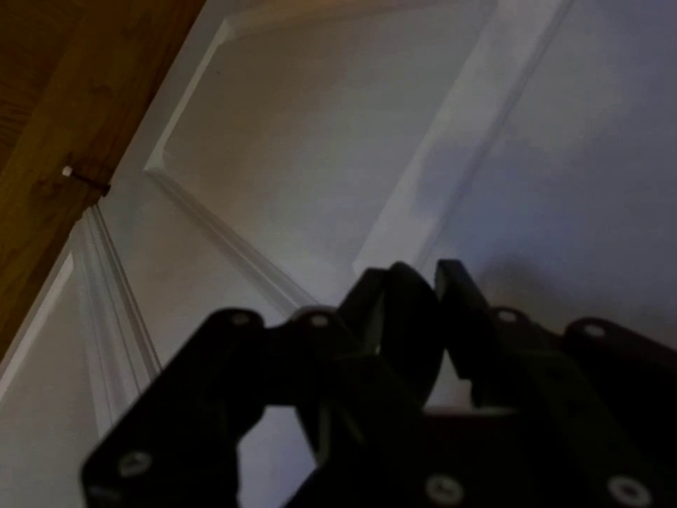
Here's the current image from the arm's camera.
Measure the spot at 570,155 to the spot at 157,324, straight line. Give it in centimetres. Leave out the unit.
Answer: 37.1
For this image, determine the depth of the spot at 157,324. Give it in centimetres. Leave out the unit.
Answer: 45.8
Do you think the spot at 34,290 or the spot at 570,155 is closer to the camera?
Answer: spot at 570,155
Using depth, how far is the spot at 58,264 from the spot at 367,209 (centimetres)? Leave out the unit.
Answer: 80.5
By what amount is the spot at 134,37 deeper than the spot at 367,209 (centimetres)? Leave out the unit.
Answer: 61.0
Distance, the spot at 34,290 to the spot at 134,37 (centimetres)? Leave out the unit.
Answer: 49.5
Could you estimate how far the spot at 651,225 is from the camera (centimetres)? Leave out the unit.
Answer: 17.1
